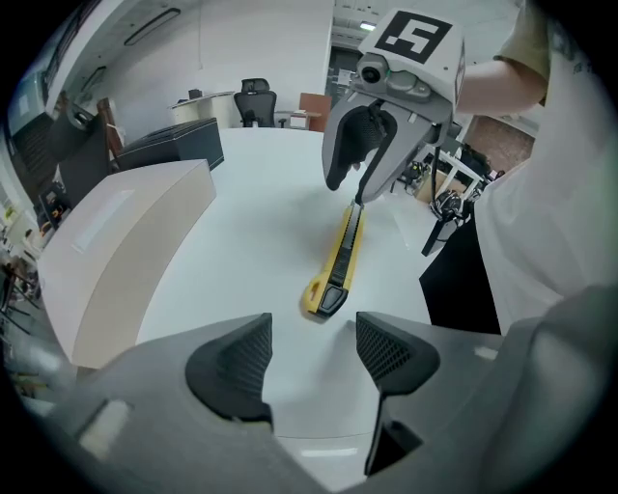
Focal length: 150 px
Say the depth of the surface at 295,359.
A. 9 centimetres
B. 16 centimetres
A. 9 centimetres
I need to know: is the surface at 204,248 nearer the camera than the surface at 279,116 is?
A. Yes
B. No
A. Yes
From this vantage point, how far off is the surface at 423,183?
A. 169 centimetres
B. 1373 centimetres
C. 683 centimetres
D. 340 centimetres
A. 169 centimetres
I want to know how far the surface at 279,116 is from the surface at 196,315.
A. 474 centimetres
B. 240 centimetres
B. 240 centimetres
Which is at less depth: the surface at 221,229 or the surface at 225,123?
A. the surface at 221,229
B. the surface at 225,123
A. the surface at 221,229
